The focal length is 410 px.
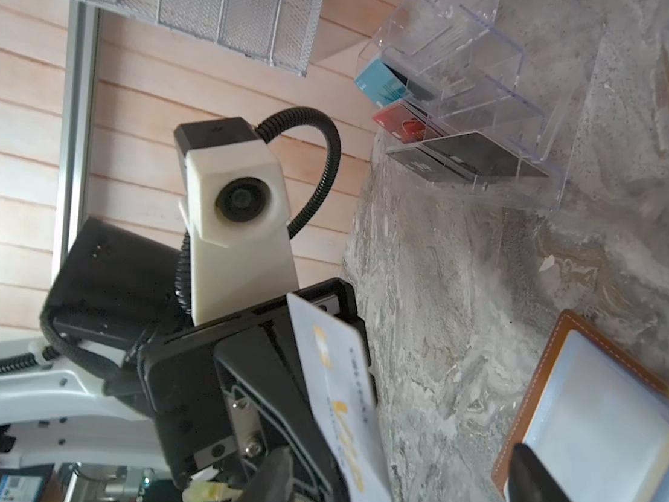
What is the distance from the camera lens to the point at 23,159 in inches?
27.39

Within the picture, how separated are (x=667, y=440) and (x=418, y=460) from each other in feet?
0.739

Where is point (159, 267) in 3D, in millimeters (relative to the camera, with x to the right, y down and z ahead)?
(-96, 8, 251)

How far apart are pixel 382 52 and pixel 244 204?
0.590 feet

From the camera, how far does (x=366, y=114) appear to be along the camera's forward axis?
71.1 centimetres

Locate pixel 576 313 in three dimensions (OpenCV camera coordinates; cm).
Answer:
(12.3, 3.0, 18.9)

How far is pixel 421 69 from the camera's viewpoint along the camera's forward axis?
0.253 meters

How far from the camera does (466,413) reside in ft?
0.891

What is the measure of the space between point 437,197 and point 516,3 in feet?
0.543

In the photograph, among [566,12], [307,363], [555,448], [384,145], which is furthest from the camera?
[384,145]

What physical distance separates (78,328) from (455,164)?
25.5 centimetres

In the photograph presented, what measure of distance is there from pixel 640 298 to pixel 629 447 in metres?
0.057

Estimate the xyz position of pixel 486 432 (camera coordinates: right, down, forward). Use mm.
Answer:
(96, 107, 246)

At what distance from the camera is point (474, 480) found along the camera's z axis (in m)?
0.250

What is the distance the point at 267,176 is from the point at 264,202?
0.48 inches

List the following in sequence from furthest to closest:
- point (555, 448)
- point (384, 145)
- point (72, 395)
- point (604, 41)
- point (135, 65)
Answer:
point (135, 65) → point (384, 145) → point (72, 395) → point (604, 41) → point (555, 448)

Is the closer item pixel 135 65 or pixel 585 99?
pixel 585 99

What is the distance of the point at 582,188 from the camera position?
198 millimetres

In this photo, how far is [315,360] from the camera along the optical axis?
0.128 meters

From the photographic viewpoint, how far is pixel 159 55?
25.70 inches

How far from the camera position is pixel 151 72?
2.169 ft

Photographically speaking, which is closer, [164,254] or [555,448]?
[555,448]

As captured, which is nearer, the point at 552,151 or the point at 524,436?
the point at 524,436
